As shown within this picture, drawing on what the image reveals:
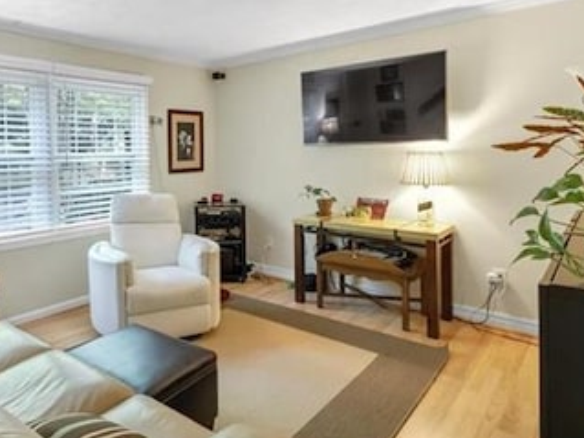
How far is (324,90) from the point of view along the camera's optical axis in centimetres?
399

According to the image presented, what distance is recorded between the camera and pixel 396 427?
2.40 metres

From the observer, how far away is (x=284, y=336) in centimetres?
329

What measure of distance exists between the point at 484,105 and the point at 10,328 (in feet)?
11.3

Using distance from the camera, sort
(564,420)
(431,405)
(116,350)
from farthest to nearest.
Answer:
(431,405) → (116,350) → (564,420)

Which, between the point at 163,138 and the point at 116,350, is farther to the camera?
the point at 163,138

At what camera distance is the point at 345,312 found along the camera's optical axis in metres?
3.80

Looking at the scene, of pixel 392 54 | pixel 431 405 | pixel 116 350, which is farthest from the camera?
pixel 392 54

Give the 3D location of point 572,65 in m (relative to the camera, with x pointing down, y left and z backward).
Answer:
(-1.05, -1.78, -3.20)

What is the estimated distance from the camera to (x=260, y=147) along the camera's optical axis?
457cm

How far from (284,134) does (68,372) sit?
3210mm

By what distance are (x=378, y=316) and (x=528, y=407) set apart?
1220 mm

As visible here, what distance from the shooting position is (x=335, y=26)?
11.4 ft

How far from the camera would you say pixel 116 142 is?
12.4 feet

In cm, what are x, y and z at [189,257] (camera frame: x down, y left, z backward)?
(28, 82, -336)

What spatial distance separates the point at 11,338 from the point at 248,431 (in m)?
1.35

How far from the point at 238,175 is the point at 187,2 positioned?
2.33 metres

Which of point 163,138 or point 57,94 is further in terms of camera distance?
point 163,138

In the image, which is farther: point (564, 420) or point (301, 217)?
point (301, 217)

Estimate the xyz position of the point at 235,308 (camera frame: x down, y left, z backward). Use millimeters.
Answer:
(717, 518, -3744)

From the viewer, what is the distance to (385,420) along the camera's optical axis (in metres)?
2.45

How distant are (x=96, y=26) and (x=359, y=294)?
316 centimetres

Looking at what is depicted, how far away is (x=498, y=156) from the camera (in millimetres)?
3511
